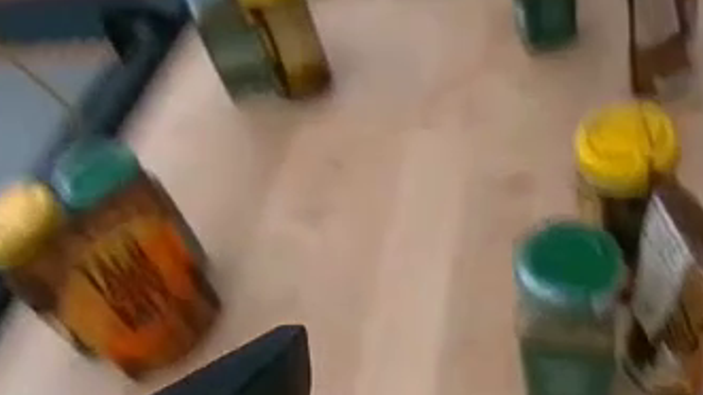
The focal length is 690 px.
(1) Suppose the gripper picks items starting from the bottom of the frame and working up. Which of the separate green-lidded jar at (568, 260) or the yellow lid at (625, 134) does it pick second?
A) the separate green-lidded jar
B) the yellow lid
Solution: B
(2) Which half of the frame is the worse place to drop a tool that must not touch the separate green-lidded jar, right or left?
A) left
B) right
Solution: B
